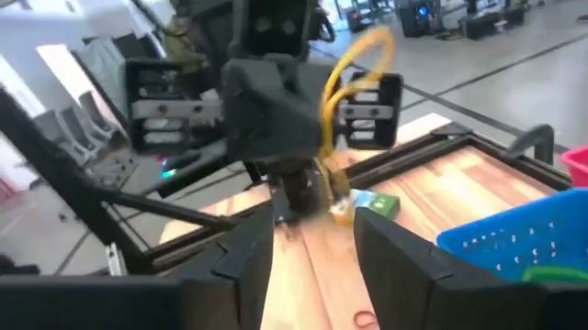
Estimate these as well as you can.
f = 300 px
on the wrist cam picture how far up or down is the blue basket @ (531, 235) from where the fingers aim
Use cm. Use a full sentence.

In the tool frame, the up-or-down offset from the tool line to the blue basket is 6.9 cm down.

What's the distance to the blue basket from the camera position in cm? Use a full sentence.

The range from the camera to the blue basket is 21.9 cm.

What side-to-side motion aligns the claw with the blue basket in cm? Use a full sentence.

In the left-right direction, the blue basket is displaced from the claw by 16.8 cm to the right.

